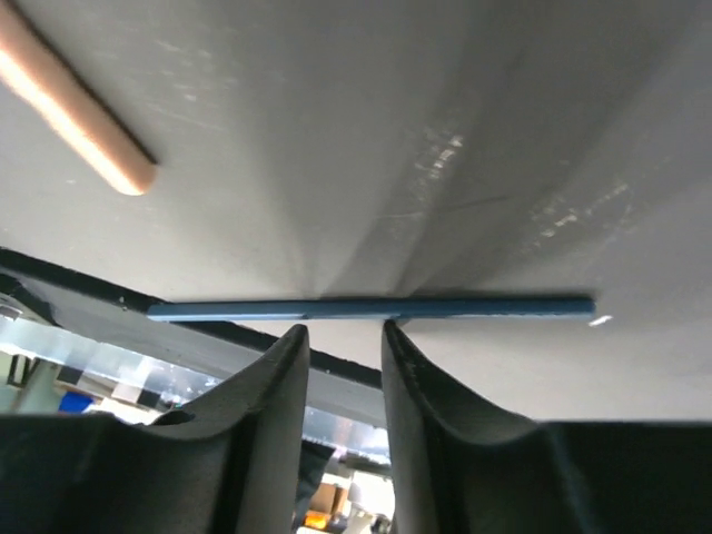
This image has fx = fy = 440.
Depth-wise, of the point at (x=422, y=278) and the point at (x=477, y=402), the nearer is the point at (x=477, y=402).
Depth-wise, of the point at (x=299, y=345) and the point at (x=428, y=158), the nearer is the point at (x=428, y=158).
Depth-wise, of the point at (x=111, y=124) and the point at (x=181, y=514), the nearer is the point at (x=181, y=514).
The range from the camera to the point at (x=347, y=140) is 70 millimeters.
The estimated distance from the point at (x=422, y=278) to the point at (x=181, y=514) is 78 millimeters.
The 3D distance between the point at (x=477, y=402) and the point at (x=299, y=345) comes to 54 millimeters.
